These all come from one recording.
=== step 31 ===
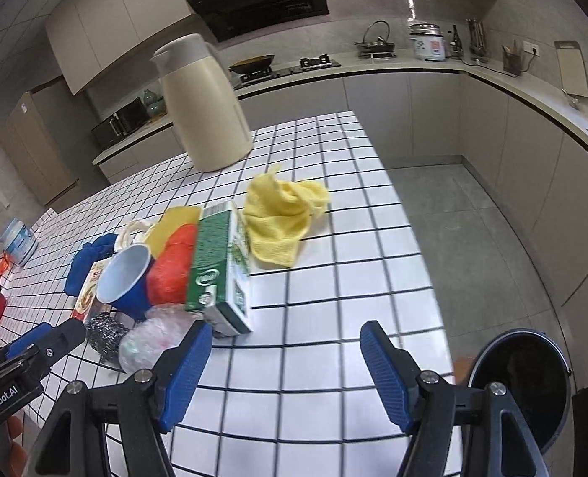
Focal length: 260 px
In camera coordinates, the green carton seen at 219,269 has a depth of 195 millimetres.
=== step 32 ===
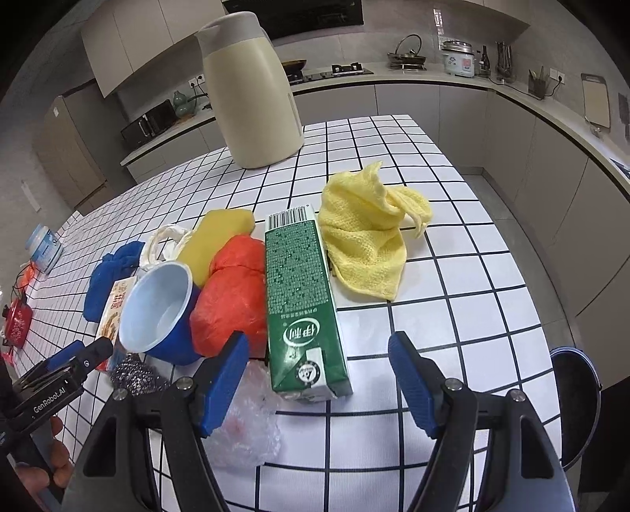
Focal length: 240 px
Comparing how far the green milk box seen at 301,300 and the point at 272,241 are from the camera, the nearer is the green milk box seen at 301,300.
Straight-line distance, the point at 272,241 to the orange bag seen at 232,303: 48 millimetres.
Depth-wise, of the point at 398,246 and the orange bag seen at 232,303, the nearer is the orange bag seen at 232,303.
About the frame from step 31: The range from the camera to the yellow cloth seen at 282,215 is 268 millimetres.
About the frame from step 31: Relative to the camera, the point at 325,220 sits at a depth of 282 millimetres.
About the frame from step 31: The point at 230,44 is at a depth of 1567 millimetres.
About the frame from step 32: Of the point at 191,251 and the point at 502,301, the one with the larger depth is the point at 191,251.
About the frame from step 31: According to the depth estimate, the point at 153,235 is 315 millimetres from the camera.
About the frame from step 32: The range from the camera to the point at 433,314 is 158 millimetres.
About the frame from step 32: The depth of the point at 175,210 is 343 millimetres.
